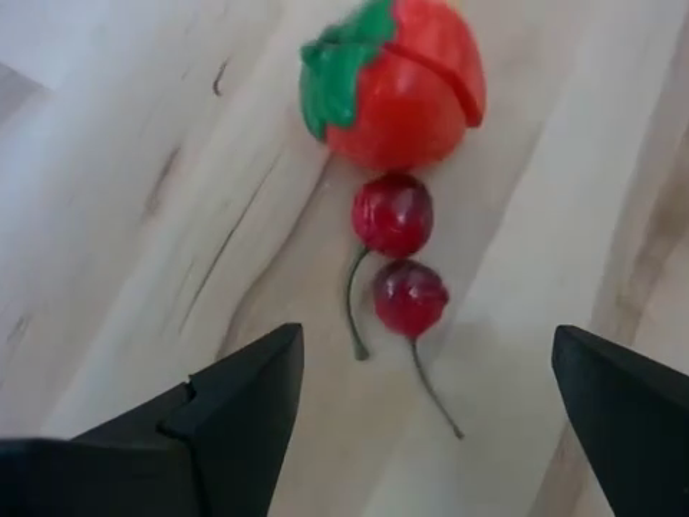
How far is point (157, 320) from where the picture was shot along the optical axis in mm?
133

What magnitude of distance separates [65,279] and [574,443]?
15.3 centimetres

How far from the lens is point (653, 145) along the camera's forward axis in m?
0.14

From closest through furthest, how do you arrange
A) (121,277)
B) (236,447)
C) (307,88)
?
(236,447), (307,88), (121,277)

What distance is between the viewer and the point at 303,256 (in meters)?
0.14

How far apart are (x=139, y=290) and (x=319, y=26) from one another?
0.10 m

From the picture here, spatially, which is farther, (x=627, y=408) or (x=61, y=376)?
(x=61, y=376)

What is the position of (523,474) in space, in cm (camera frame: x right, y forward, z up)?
(5.2, 13.0, -6.3)

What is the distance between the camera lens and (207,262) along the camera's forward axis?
0.444 feet

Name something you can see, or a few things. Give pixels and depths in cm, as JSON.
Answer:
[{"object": "green leafy cap", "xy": [333, 75], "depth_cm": 10.6}]

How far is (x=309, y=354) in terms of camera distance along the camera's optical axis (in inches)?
5.23

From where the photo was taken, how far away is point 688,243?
0.14 meters

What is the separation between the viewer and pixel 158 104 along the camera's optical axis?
0.14m

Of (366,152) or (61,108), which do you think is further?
(61,108)

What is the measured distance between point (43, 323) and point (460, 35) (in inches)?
5.17

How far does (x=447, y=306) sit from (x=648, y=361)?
6.2cm

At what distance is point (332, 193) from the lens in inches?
5.46

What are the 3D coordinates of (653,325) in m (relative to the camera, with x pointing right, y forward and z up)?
(0.097, 0.136, -0.021)
